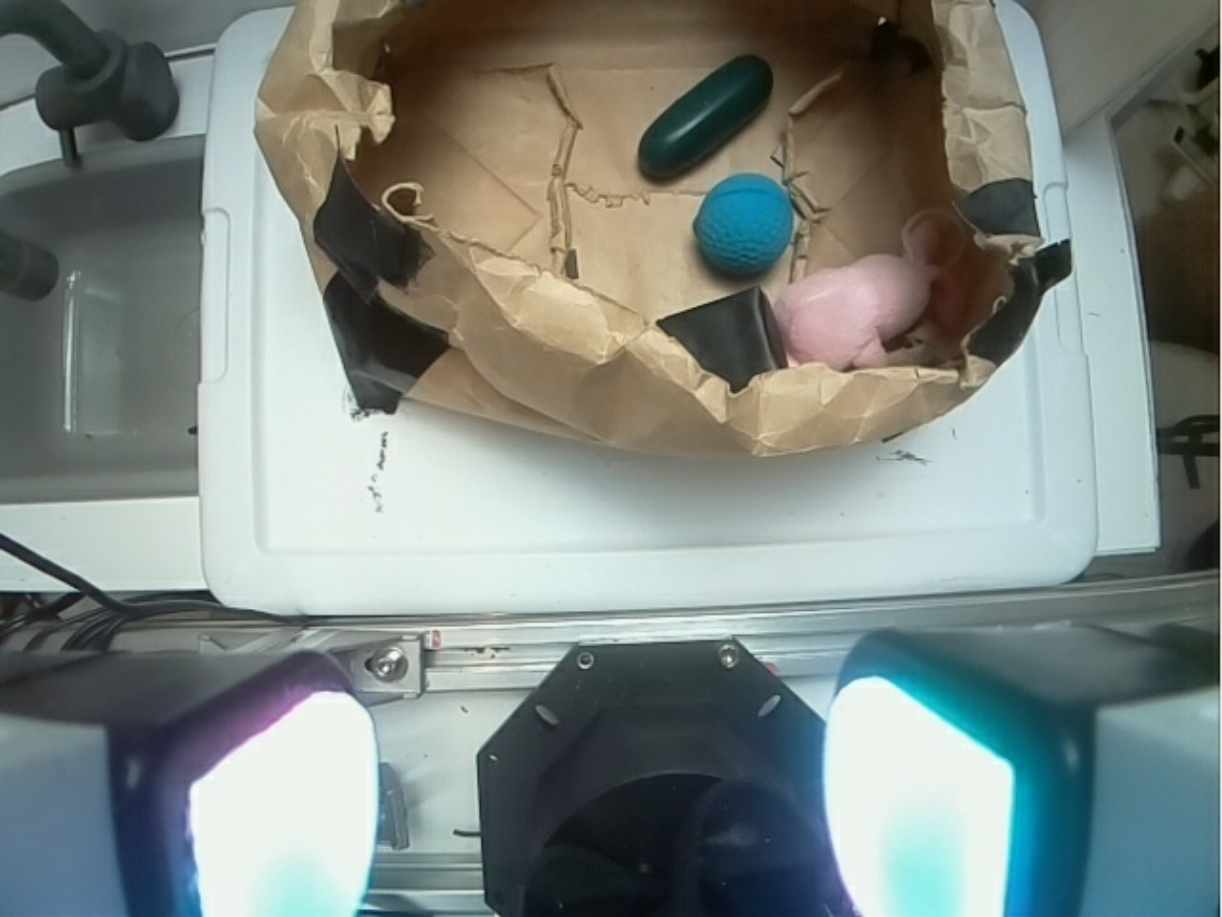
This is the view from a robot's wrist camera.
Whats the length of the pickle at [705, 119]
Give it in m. Best guess, 0.074 meters.
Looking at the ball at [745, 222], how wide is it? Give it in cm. I'd say 4.1 centimeters.
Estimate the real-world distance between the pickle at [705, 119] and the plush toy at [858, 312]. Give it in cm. About 10.8 centimeters.
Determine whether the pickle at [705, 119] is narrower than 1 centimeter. no
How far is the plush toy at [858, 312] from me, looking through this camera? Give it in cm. Roughly 25.0 centimeters.
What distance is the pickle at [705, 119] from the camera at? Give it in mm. I'd estimate 270 millimeters.
